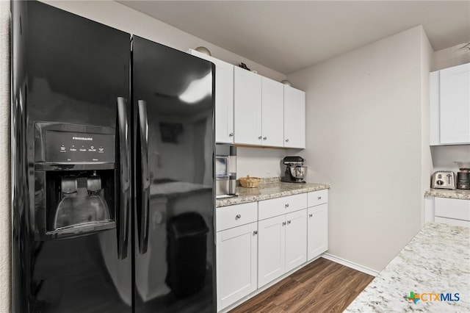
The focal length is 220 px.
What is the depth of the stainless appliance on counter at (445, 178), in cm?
231.1
